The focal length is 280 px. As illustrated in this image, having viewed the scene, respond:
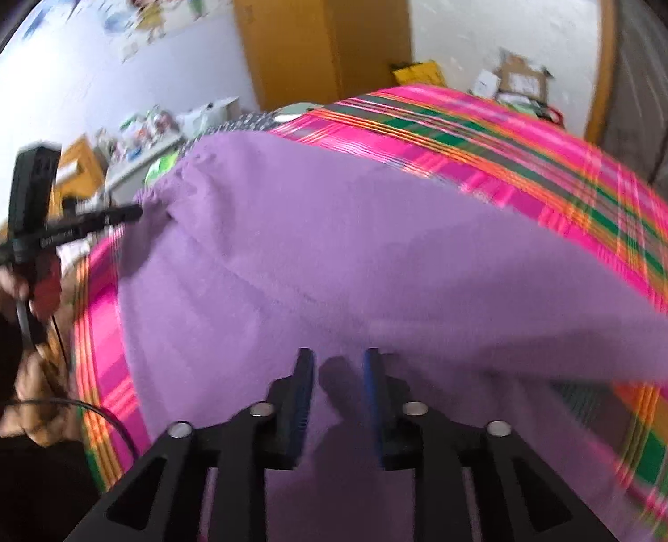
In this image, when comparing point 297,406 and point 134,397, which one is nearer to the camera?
point 297,406

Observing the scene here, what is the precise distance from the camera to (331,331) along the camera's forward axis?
0.488 feet

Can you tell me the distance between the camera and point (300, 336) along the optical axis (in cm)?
15.1

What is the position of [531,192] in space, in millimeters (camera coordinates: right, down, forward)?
(190, -80, 210)

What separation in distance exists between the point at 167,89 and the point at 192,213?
1573 millimetres

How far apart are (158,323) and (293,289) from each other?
10.9cm

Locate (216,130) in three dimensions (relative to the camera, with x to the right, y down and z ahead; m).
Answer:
(-0.287, -0.344, 0.563)

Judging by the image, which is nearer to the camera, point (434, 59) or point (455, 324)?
point (455, 324)

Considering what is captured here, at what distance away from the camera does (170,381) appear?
144 mm

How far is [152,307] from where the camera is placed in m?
0.185

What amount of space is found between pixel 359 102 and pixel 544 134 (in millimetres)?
318

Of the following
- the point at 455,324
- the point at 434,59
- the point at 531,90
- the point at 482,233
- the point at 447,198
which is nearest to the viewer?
the point at 455,324

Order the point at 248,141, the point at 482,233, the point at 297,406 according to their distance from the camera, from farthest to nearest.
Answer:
the point at 248,141 → the point at 482,233 → the point at 297,406

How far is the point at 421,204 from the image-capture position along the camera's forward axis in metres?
0.179

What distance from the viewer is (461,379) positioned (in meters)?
0.115

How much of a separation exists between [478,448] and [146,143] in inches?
59.87

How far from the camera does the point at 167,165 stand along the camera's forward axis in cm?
58.1

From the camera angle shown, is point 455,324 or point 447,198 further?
point 447,198

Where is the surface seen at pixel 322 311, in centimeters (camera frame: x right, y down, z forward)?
(-0.6, 2.3, 15.6)

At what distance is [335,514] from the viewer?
88 mm

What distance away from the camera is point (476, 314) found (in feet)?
0.411

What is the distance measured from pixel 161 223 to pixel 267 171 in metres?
0.129

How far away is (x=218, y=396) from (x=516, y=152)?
0.386 m
